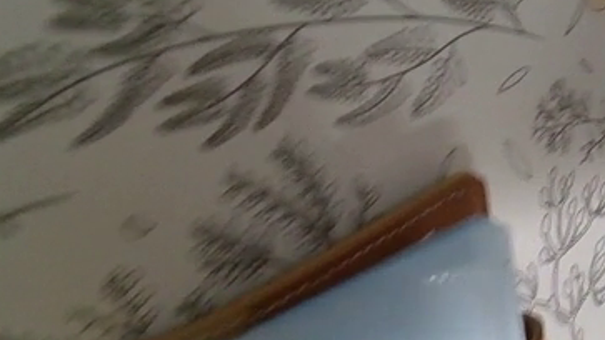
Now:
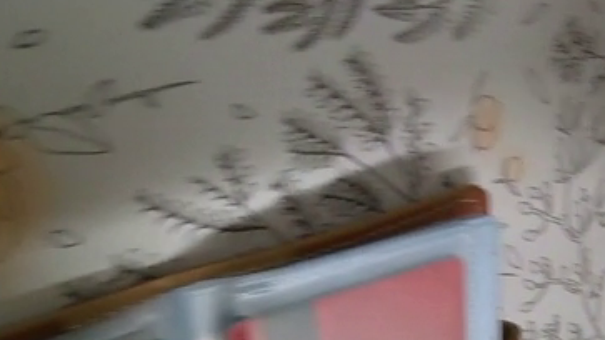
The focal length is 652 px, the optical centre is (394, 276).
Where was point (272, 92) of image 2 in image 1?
[176, 199]
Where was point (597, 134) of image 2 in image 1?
[590, 204]
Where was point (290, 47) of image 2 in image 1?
[199, 144]
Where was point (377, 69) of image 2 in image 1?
[315, 159]
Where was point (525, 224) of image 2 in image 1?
hidden
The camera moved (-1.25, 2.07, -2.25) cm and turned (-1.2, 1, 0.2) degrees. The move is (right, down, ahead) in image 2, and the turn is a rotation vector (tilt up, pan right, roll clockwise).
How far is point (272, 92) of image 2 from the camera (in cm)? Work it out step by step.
In image 1: (176, 199)
Lens distortion: small
Without the rotation = (176, 199) rotated by (1.2, -1, -0.2) degrees = (162, 185)
Parallax in x = 162 − 272 = -110 px
Pixels from centre = 162 − 394 = -232 px
Depth = (focal length × move right − pixels from centre × move ahead) ÷ parallax = (652 × (-1.25) − (-232) × (-2.25)) ÷ (-110) = (-815 − 522) ÷ (-110) = -1337 ÷ (-110) = 12.2 cm
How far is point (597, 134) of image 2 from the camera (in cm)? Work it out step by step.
In image 1: (590, 204)
Lens distortion: small
Without the rotation = (590, 204) rotated by (1.2, -1, -0.2) degrees = (578, 190)
Parallax in y = 190 − 134 = 56 px
Pixels from centre = 190 − 276 = -86 px
Depth = (focal length × move down − pixels from centre × move ahead) ÷ parallax = (652 × 2.07 − (-86) × (-2.25)) ÷ 56 = (1349.64 − 193.5) ÷ 56 = 1156.14 ÷ 56 = 20.6 cm
